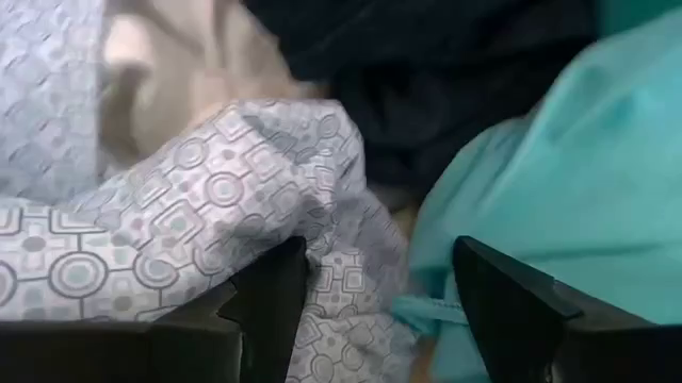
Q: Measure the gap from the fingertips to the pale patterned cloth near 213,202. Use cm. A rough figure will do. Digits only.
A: 5
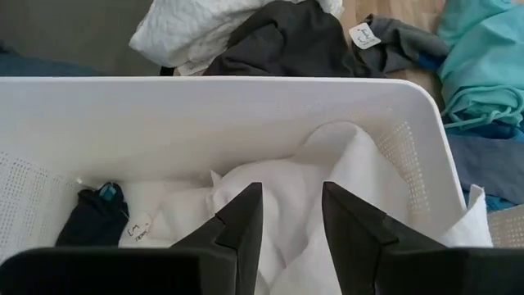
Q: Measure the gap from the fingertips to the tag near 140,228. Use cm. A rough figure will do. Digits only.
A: 30
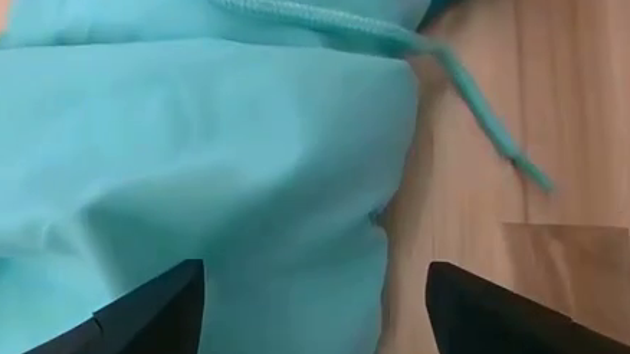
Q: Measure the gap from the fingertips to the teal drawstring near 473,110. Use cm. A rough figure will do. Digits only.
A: 11
